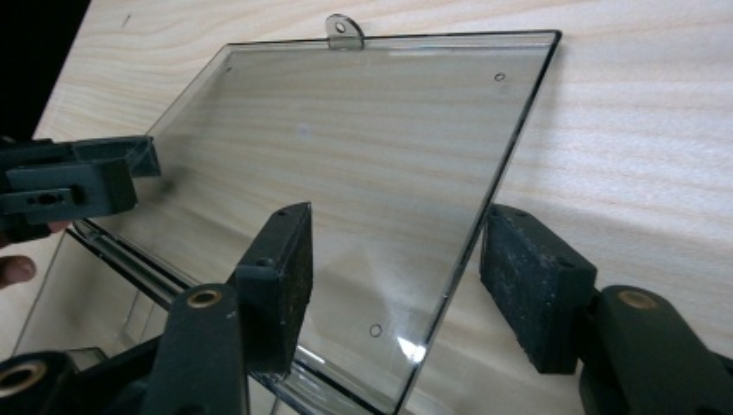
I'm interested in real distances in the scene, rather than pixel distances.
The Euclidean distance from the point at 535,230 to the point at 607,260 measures 4.1 centimeters.
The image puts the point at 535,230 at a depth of 7.5 centimeters.
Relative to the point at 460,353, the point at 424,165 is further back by 2.2 centimeters.
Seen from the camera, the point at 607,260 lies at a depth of 10.0 centimeters.
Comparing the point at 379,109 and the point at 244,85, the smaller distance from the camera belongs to the point at 379,109.
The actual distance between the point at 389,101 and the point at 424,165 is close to 3.4 centimeters.
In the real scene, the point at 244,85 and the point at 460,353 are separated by 17.4 centimeters, point to point.
